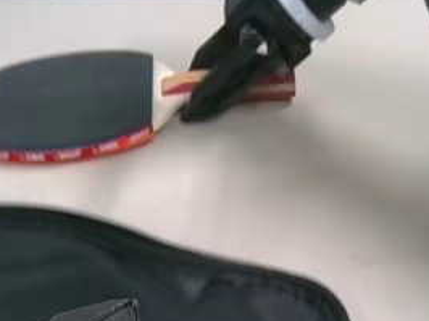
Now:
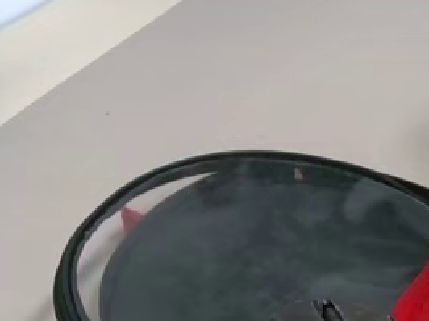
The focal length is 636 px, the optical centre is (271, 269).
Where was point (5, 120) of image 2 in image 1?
out of view
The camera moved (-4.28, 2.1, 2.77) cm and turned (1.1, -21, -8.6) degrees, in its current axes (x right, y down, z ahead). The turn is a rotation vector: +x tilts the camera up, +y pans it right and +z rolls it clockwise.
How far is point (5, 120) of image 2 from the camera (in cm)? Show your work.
Match in image 1: out of view, so can't triangulate
Depth ~ 53.5 cm
